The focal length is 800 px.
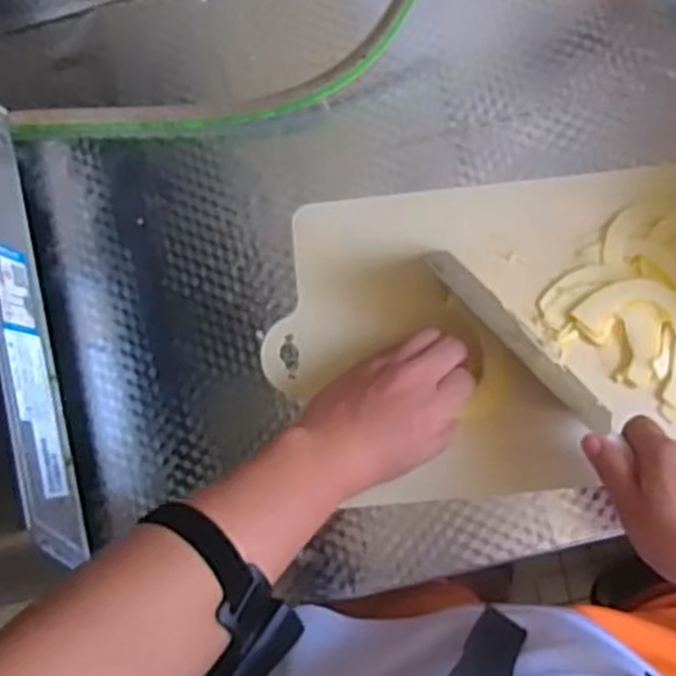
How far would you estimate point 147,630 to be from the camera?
38.3cm

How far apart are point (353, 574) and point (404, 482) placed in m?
0.080

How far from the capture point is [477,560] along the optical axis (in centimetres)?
58.3

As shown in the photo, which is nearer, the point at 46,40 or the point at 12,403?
the point at 12,403

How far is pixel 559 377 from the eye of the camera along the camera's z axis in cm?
57.3

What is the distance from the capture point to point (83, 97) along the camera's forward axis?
0.676 meters

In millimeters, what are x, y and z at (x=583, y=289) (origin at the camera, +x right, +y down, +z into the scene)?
(188, -36, 583)

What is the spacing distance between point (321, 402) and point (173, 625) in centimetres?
17.8

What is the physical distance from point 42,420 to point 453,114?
0.482m

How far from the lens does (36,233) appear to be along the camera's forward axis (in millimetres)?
662

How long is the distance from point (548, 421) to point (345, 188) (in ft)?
1.111

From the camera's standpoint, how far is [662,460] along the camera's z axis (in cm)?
46.0

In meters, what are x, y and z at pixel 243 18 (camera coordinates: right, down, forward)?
(-0.072, -0.259, 0.664)

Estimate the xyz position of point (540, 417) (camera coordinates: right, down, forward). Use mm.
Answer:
(154, 60, 578)

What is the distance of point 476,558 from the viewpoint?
1.916ft

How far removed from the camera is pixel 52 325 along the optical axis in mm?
642

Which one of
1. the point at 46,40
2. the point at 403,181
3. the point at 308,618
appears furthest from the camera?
the point at 403,181

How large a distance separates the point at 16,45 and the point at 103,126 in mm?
104

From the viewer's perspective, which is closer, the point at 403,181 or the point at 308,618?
the point at 308,618

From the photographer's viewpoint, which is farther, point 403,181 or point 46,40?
point 403,181

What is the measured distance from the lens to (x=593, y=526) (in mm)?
572

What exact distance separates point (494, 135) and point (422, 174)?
0.277ft

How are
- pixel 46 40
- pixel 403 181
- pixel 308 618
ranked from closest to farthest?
pixel 308 618, pixel 46 40, pixel 403 181
